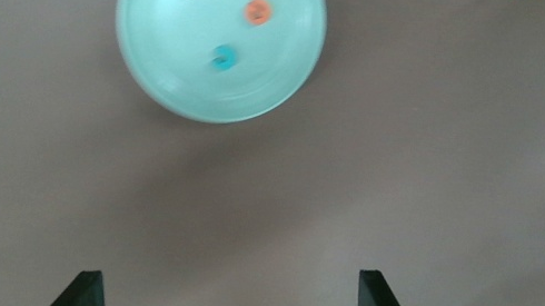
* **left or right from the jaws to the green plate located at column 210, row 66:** left
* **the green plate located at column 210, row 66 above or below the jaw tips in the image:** above
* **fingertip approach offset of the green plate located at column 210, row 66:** 0.292 m
